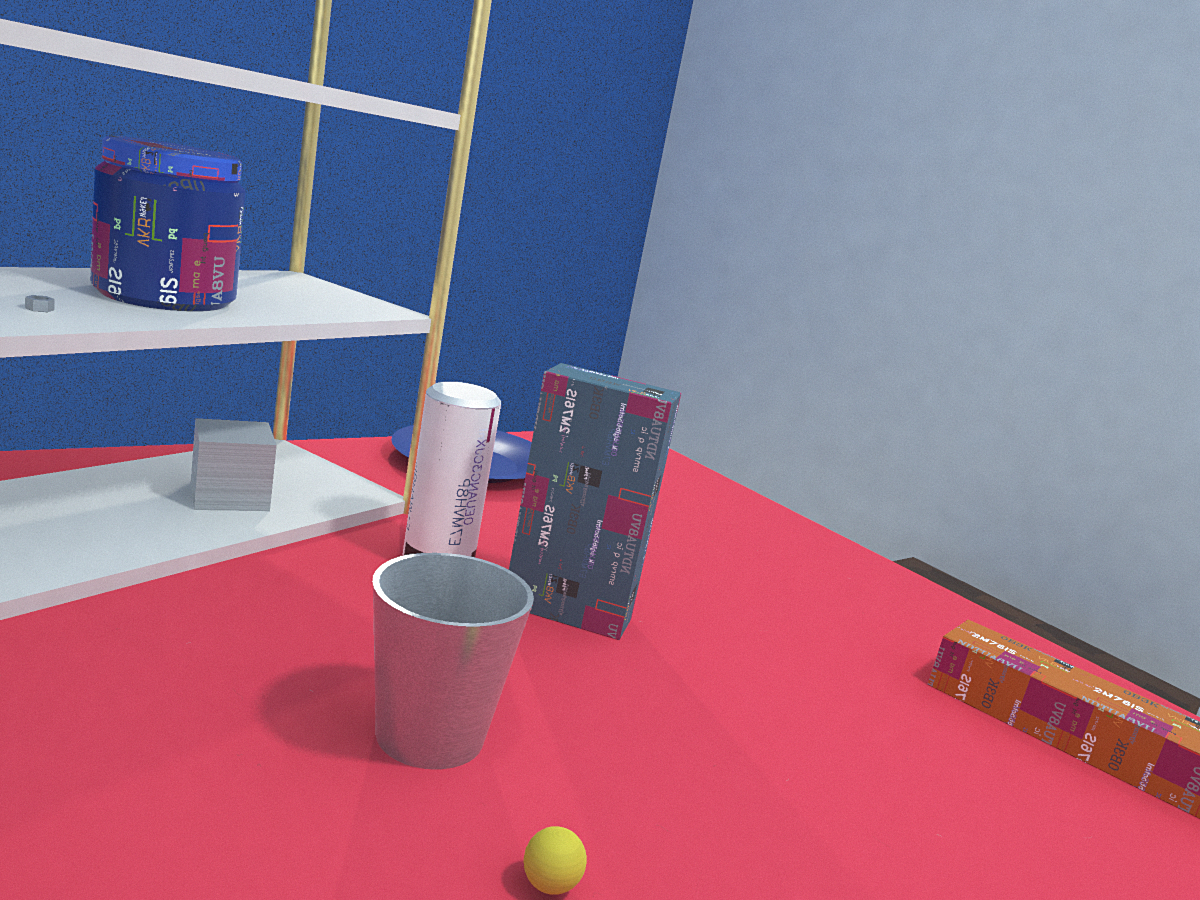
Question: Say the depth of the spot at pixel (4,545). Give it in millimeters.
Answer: Approx. 615 mm

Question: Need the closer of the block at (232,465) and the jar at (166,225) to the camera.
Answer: The jar

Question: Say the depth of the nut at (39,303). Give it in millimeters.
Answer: Approx. 566 mm

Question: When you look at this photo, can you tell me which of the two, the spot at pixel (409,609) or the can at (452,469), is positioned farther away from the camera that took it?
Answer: The can at (452,469)

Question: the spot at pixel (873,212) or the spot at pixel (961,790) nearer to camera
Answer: The spot at pixel (961,790)

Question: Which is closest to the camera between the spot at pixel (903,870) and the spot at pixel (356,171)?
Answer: The spot at pixel (903,870)

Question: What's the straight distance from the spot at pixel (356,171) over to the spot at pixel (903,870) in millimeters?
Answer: Approx. 2855 mm

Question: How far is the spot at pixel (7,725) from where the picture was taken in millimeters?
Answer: Approx. 473 mm

